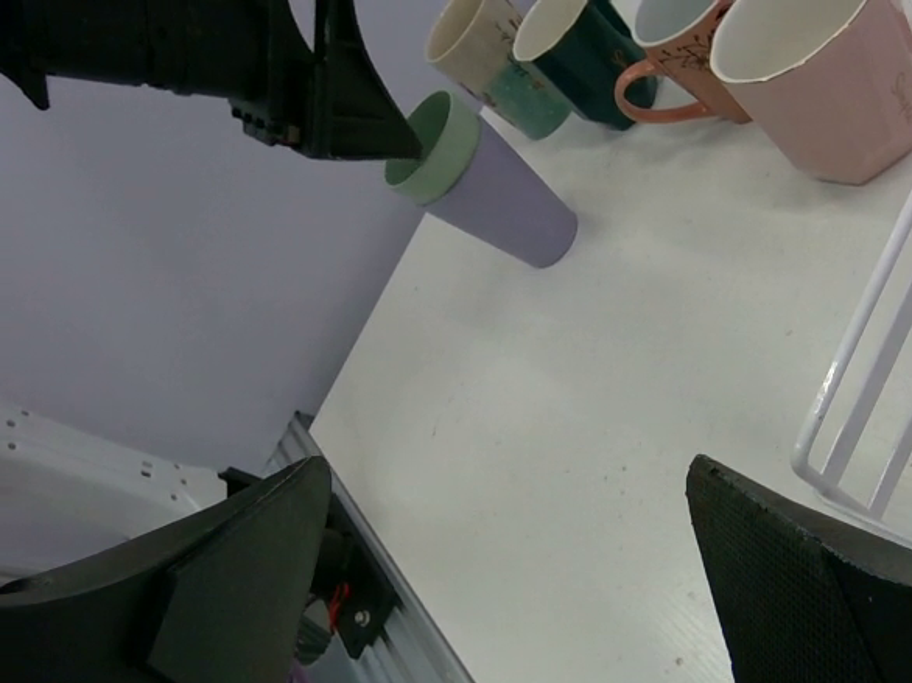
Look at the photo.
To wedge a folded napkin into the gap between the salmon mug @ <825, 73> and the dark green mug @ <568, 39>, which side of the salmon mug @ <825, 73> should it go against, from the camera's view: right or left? left
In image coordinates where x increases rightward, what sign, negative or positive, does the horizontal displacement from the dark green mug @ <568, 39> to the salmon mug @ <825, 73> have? positive
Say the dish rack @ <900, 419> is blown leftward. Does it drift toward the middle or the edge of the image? the middle
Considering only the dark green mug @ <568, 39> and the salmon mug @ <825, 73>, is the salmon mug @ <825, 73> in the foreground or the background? the foreground
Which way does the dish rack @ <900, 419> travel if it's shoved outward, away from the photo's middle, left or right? right
